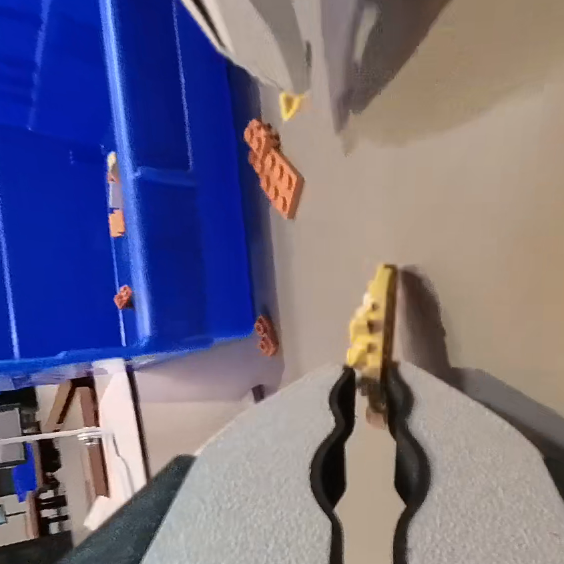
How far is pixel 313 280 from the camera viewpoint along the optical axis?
0.664 feet

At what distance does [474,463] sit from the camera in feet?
0.275

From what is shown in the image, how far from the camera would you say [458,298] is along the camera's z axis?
0.135 metres

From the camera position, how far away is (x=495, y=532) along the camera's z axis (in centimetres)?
6.8

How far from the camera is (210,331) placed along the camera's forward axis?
0.215m

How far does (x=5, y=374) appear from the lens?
194 millimetres

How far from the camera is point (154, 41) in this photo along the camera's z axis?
233 millimetres
